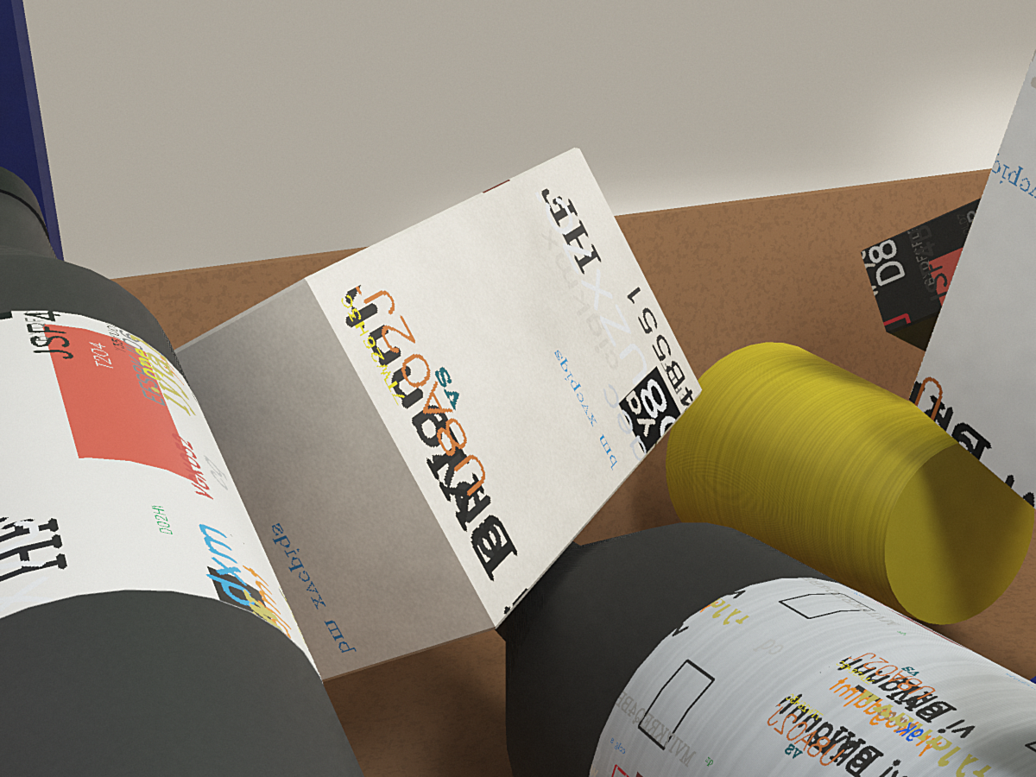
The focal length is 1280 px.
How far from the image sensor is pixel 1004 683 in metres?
0.193

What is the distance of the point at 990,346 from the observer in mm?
303

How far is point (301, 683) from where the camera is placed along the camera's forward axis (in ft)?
0.488

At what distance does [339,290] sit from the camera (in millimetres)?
238

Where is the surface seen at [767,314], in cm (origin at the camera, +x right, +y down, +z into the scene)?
(9.3, -2.7, 47.6)

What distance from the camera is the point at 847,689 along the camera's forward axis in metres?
0.195

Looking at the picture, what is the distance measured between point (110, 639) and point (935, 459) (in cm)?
25.8

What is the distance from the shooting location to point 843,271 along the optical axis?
48.6 cm

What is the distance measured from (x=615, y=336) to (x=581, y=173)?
4.7cm

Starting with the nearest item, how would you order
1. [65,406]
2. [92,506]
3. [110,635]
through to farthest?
1. [110,635]
2. [92,506]
3. [65,406]

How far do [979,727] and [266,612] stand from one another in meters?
0.100

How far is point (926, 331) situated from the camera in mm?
386

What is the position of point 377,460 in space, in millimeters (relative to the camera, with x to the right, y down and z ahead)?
(-26, 13, 239)

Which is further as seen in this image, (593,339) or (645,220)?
(645,220)

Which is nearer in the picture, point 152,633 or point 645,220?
point 152,633

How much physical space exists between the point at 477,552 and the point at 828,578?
67 mm

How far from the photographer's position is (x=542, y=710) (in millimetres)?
244
